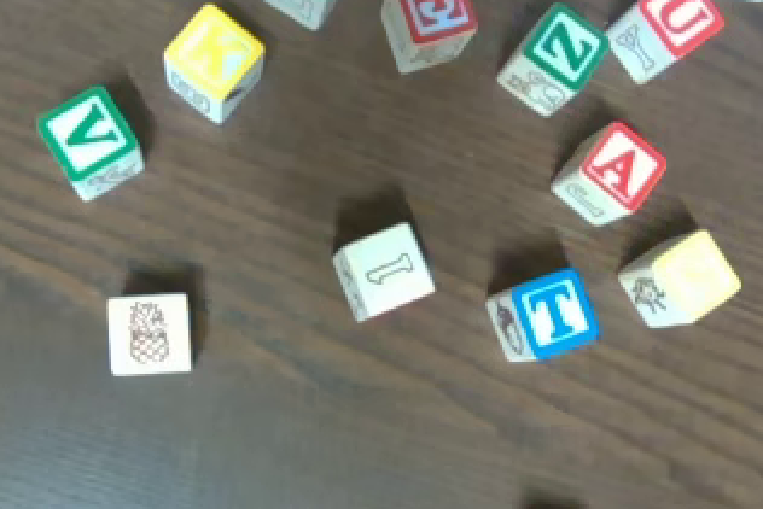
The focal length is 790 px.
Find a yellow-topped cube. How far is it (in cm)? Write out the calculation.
Location: (213, 56)
Endpoints: (185, 97), (243, 28)
Size in pixels = √((243 - 185)² + (97 - 28)²) = 90 px
Actual size ≈ 3.5 cm
Depth = focal length × actual size / size in pixels = 790 × 3.5 / 90 = 30.7 cm
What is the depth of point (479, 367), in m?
0.34
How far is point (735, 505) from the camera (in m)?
0.35
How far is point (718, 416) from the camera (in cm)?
35.2
